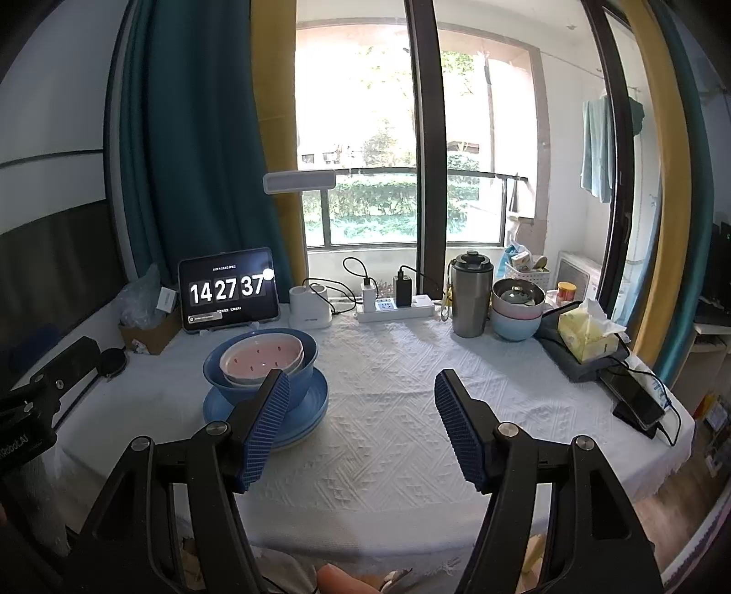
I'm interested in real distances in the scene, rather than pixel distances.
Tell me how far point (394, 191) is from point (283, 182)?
5.086ft

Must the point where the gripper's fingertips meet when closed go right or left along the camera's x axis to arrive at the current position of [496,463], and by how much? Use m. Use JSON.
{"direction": "right", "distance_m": 0.038}

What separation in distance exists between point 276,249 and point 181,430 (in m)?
0.458

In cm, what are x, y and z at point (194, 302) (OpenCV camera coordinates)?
(-39.7, 0.8, 58.8)

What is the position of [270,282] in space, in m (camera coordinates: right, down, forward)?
(-0.219, -0.039, 0.650)

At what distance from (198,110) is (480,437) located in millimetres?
776

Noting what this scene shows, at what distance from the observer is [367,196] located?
195.4 cm

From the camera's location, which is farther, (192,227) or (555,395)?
(192,227)

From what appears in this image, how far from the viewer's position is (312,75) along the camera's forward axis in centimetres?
134.3

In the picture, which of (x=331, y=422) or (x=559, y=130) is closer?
(x=331, y=422)

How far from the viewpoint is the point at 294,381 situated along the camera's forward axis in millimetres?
319

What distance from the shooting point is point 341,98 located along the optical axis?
140.7 cm

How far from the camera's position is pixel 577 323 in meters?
0.428

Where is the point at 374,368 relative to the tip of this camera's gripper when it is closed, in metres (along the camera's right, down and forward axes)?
(0.023, 0.088, 0.362)

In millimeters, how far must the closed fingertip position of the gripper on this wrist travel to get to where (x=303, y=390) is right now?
241

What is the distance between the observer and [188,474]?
5.4cm

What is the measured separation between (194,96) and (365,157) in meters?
1.268

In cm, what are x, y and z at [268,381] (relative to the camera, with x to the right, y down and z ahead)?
(-3.7, 3.3, 10.5)

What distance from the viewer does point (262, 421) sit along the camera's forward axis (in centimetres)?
8.6

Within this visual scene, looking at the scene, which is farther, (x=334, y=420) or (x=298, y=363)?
(x=334, y=420)

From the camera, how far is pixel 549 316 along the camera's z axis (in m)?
0.515

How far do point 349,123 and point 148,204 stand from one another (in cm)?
133.3

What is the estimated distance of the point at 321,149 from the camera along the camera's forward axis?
1.558 metres

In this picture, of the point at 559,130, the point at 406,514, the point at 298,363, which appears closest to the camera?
the point at 406,514

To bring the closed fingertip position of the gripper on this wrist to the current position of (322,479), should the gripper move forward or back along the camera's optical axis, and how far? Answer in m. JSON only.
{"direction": "forward", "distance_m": 0.157}

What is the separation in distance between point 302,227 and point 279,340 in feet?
1.134

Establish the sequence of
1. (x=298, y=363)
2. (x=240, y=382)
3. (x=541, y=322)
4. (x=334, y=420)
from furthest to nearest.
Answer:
(x=541, y=322) > (x=334, y=420) > (x=298, y=363) > (x=240, y=382)
